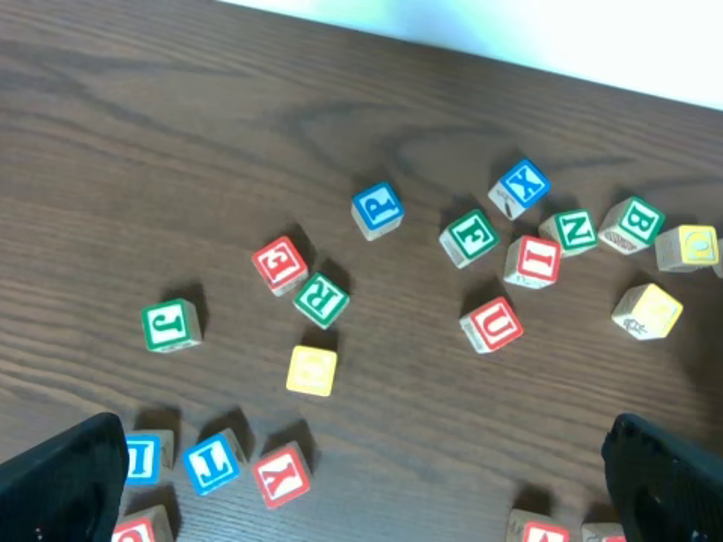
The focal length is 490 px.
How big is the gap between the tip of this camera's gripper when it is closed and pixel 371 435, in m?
0.276

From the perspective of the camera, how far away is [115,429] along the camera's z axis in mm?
94

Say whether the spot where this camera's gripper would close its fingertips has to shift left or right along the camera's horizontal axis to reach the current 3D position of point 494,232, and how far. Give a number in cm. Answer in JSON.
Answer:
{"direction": "right", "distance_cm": 9.9}

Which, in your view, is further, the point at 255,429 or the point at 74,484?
the point at 255,429

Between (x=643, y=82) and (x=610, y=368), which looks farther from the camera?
(x=643, y=82)

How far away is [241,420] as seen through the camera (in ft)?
1.162

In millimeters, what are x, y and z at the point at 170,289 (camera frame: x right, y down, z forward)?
(-144, 14, 370)

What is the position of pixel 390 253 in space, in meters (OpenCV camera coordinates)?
(0.023, -0.013, 0.384)

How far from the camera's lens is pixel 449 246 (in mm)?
375

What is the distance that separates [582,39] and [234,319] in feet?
1.149

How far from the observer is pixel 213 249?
378 millimetres

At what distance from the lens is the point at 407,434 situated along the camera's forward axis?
358 millimetres

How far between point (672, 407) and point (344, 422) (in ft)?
0.826

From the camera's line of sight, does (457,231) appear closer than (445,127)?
Yes

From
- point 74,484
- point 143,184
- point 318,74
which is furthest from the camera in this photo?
point 318,74

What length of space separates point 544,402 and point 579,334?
0.060m

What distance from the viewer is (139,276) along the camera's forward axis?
371mm

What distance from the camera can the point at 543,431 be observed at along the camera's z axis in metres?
0.363

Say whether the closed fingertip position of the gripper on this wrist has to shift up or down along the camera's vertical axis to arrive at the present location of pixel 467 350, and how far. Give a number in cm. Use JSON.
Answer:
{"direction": "down", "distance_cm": 2.6}

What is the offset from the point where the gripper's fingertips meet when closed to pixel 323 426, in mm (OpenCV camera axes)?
(-27, 80, 261)

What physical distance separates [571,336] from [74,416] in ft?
1.227

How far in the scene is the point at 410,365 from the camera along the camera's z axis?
0.368 m

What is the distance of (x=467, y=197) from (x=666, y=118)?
0.642 feet

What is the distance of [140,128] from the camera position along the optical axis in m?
0.395

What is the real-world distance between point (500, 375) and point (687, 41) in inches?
11.40

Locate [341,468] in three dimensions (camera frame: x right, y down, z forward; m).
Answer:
(-0.015, 0.142, 0.351)

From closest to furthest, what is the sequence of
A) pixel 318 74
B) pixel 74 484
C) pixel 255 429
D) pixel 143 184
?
1. pixel 74 484
2. pixel 255 429
3. pixel 143 184
4. pixel 318 74
